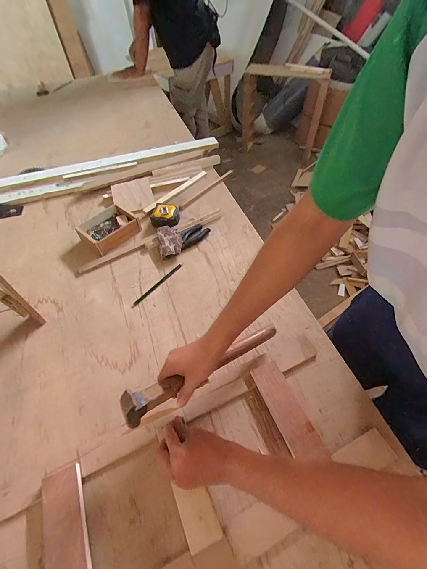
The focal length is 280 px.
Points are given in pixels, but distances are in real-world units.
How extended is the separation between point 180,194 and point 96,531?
0.812 meters

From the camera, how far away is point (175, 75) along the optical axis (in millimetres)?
2145

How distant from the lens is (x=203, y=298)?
66.5 cm

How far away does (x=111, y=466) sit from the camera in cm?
45.7

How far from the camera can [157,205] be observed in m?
0.830

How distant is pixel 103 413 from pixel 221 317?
30.9 cm

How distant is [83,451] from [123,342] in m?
0.205

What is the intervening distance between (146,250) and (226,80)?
87.51 inches

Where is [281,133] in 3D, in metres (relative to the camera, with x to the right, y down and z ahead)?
(0.625, -1.387, 2.549)

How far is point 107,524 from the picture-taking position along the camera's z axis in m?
0.408

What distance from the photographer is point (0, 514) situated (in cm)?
43.0

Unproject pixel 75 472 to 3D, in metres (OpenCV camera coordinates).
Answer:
(-0.221, 0.301, 0.442)

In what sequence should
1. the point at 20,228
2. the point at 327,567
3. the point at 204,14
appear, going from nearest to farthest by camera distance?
the point at 327,567, the point at 20,228, the point at 204,14

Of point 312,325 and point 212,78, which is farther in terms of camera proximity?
point 212,78

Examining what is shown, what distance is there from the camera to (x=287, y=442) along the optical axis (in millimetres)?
456

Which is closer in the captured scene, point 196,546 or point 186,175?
point 196,546

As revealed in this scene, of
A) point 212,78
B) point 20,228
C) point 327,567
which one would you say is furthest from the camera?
point 212,78

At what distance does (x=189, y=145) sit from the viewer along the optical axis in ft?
3.384

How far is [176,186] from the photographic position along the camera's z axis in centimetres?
90.3

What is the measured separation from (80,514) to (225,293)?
0.472 metres

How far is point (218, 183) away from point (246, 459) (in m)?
0.818

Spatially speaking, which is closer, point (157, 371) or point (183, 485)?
point (183, 485)

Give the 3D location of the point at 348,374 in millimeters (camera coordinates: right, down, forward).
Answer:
(264, 176, 540)
